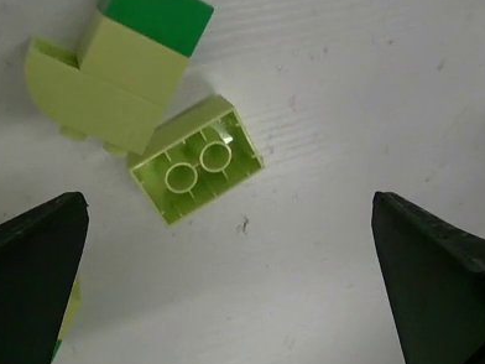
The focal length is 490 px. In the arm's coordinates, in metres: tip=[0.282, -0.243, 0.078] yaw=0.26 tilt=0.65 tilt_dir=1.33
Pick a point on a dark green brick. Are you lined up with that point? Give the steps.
Dark green brick: at (137, 0)
Spot straight below the gripper: (189, 156)
Gap right in the picture ≈ -0.017 m
Gap up in the picture ≈ 0.059 m
Picture right, in the arm's axes = (cos(yaw), sin(yaw)) = (cos(0.26), sin(0.26)) = (0.966, 0.257)
Picture up, in the arm's axes = (-sin(yaw), cos(yaw)) = (-0.257, 0.966)
Move = gap right * picture right + gap up * picture up = -0.017 * (0.966, 0.257) + 0.059 * (-0.257, 0.966) = (-0.032, 0.053) m
Target = tip + move = (0.282, -0.243) + (-0.032, 0.053) = (0.250, -0.190) m
Length of the move = sqrt((-0.032)^2 + 0.053^2) = 0.062 m
Lined up (within 0.02 m)? 0.062 >= 0.02, so no
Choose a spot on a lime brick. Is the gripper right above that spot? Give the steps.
Lime brick: at (113, 53)
Spot straight below the gripper: (189, 156)
Gap right in the picture ≈ -0.027 m
Gap up in the picture ≈ 0.043 m
Picture right, in the arm's axes = (cos(yaw), sin(yaw)) = (cos(0.26), sin(0.26)) = (0.966, 0.257)
Picture up, in the arm's axes = (-sin(yaw), cos(yaw)) = (-0.257, 0.966)
Move = gap right * picture right + gap up * picture up = -0.027 * (0.966, 0.257) + 0.043 * (-0.257, 0.966) = (-0.037, 0.035) m
Target = tip + move = (0.282, -0.243) + (-0.037, 0.035) = (0.245, -0.208) m
Length of the move = sqrt((-0.037)^2 + 0.035^2) = 0.051 m
Lined up (within 0.02 m)? 0.051 >= 0.02, so no
